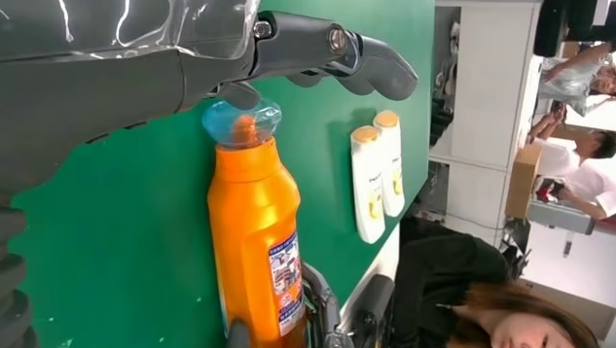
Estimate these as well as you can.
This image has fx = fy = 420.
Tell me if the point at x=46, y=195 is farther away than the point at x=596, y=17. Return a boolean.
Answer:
False
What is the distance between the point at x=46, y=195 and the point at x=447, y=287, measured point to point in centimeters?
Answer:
About 87.2 centimeters
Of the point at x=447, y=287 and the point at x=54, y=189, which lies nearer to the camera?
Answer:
The point at x=54, y=189
